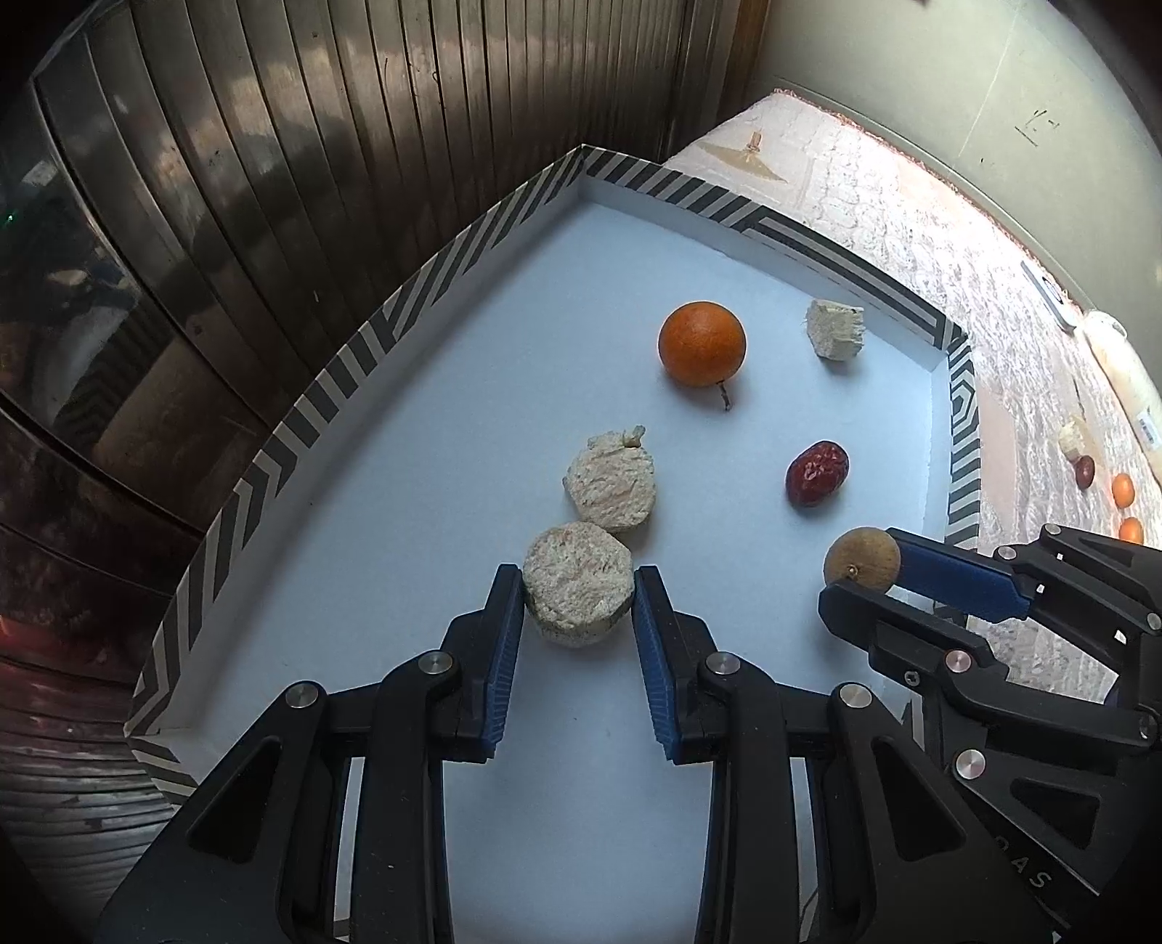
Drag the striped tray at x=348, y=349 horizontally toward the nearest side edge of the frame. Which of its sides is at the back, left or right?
right
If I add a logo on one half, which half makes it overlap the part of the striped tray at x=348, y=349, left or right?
left
